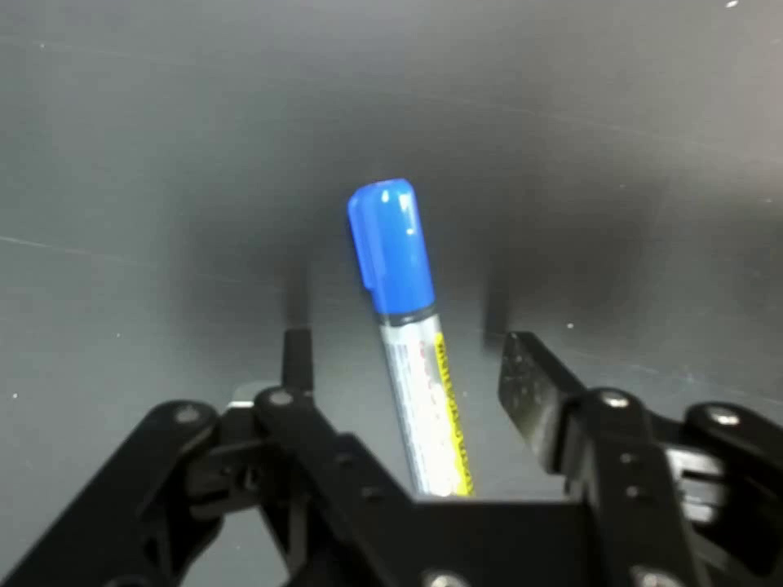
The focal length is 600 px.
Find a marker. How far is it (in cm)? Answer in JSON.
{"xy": [413, 342], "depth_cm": 17.4}
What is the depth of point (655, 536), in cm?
7.8
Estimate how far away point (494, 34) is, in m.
0.165
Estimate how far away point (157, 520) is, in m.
0.091
